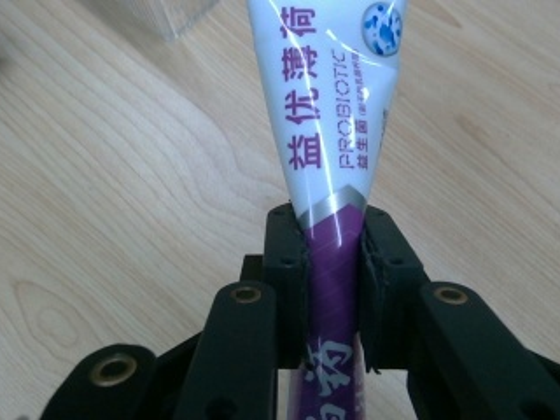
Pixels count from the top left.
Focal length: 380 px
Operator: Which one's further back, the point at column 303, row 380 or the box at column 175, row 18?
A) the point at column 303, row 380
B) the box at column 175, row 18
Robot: B
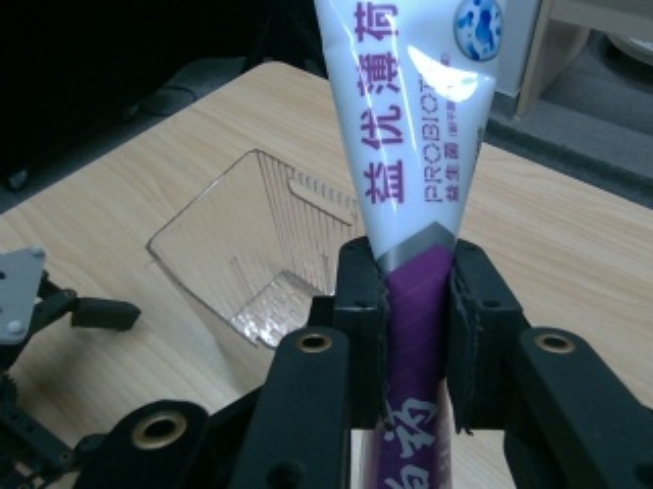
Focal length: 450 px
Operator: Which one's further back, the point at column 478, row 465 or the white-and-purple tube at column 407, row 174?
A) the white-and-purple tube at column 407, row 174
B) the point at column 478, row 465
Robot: B
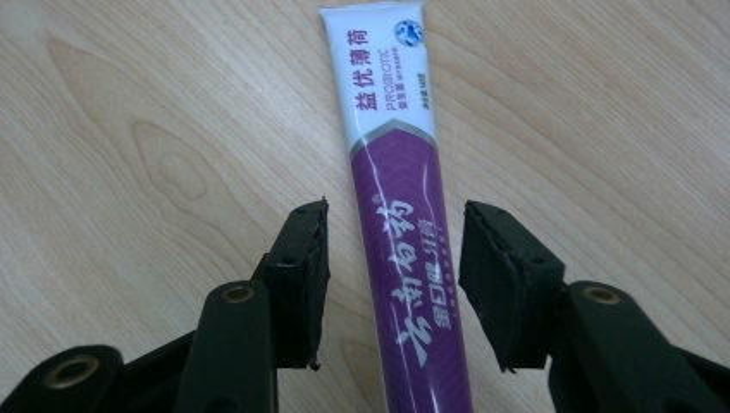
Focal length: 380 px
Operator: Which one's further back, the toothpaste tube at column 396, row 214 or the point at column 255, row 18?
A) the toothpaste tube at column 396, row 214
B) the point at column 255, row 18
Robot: B
